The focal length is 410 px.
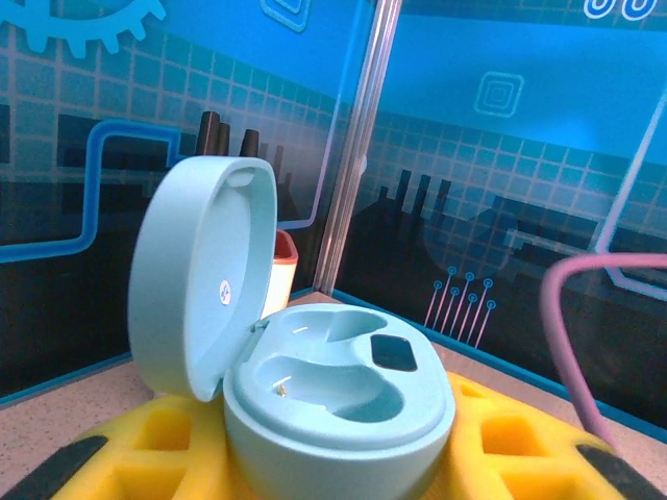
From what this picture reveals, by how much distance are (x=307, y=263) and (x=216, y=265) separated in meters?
0.833

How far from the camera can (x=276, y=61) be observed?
633 mm

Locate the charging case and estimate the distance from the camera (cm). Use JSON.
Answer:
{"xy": [339, 401], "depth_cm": 6.9}

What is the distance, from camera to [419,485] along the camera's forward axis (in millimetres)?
60

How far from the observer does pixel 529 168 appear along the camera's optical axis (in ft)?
2.407

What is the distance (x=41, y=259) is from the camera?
428 millimetres

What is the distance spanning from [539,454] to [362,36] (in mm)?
873

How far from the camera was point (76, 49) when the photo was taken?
1.301 ft

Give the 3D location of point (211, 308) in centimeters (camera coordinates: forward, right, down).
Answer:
(7.5, -2.3, 1.1)

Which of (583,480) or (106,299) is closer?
(583,480)

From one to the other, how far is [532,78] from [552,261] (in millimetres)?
330

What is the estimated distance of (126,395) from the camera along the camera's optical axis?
1.506 feet

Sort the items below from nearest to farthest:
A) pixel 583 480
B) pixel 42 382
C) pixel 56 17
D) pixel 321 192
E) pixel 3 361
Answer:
pixel 583 480
pixel 56 17
pixel 3 361
pixel 42 382
pixel 321 192

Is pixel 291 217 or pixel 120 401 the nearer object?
pixel 120 401

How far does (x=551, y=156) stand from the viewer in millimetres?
715

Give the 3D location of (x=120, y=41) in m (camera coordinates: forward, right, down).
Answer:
(0.428, -0.227, -0.222)

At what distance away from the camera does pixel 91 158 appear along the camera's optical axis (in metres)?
0.440

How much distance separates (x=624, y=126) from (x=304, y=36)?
1.793 feet
